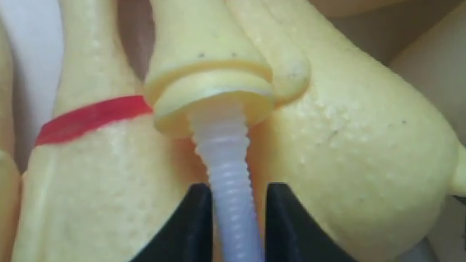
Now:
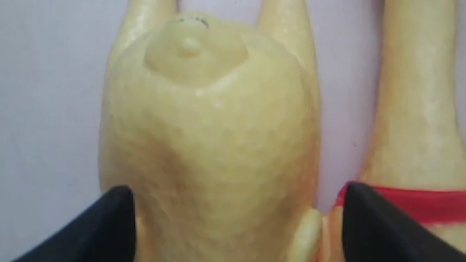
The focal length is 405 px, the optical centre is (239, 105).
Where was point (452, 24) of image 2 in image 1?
out of view
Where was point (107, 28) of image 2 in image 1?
out of view
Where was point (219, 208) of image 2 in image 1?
out of view
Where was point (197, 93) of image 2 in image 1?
out of view
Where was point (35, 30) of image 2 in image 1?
out of view
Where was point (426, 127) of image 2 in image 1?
[87, 58]
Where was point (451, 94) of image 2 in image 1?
[110, 29]
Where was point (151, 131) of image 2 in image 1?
out of view
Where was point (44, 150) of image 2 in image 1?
out of view
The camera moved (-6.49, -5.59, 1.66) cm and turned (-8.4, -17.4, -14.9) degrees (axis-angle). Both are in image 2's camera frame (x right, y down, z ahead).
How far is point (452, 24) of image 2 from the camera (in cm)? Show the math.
In image 1: out of view, so can't triangulate
Estimated depth ~ 15.2 cm
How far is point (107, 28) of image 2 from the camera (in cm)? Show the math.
In image 1: out of view, so can't triangulate
Estimated depth ~ 19.2 cm
